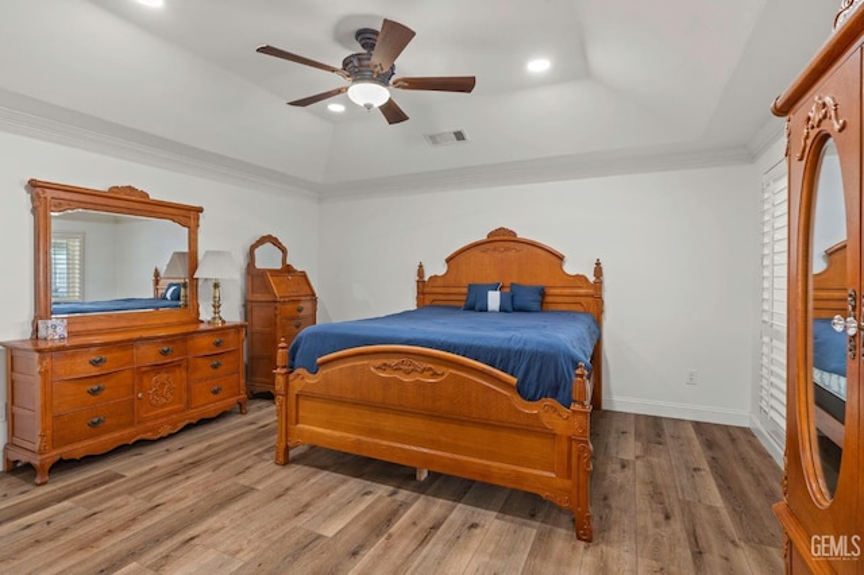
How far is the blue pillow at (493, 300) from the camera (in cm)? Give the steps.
Edges: (476, 300), (511, 301)
Physical size ≈ 36.2 cm
Size in the image = √((511 - 476)² + (301 - 300)²) = 35 px
Focal length ≈ 430 px
Distance = focal length · physical size / size in the image = 430 · 36.2 / 35 = 444.7 cm
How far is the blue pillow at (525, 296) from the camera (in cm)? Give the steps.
Edges: (510, 291), (544, 291)
Physical size ≈ 34.3 cm
Size in the image = 544 - 510 = 34 px
Distance = focal length · physical size / size in the image = 430 · 34.3 / 34 = 433.8 cm
